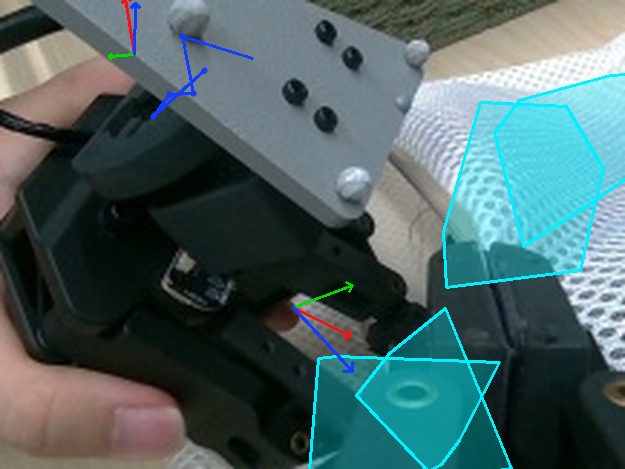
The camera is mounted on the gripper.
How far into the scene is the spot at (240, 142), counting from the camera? ~9.8 centimeters
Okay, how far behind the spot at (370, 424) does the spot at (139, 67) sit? ~2.8 centimeters
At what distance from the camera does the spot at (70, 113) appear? ~16.2 centimeters
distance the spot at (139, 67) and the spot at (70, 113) ~7.5 centimeters
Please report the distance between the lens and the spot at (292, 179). ~10.0 centimeters
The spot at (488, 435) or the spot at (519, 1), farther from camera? the spot at (519, 1)
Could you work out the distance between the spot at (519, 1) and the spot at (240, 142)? ~29.6 centimeters
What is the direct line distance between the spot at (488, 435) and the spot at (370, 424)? ~2.0 centimeters
